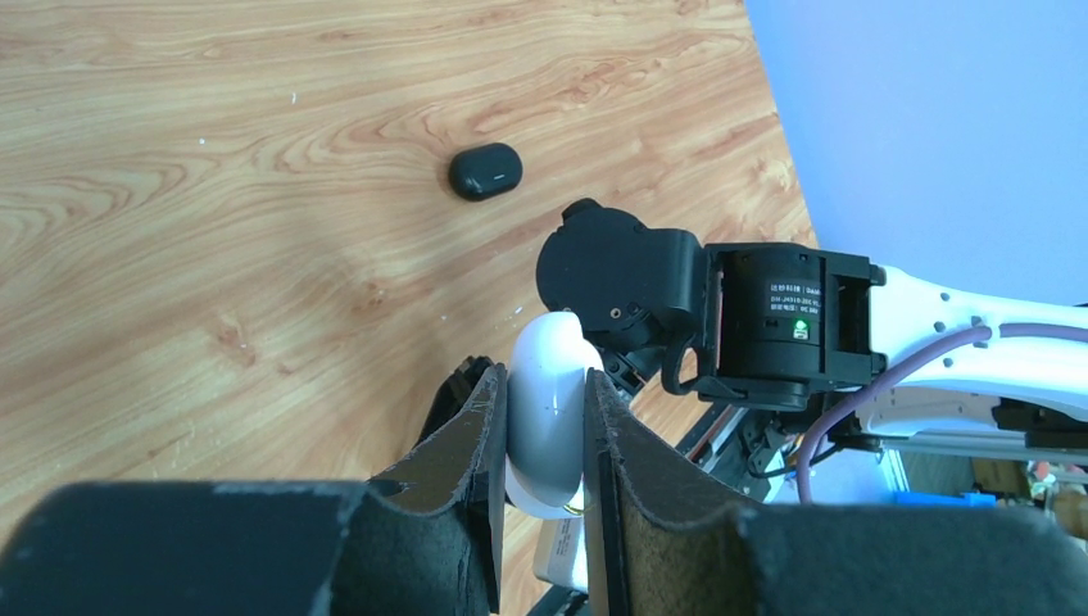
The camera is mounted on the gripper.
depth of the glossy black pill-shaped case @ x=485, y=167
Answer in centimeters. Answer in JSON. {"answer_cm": 42.0}
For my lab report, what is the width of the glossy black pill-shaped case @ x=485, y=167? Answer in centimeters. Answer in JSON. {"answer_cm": 3.7}
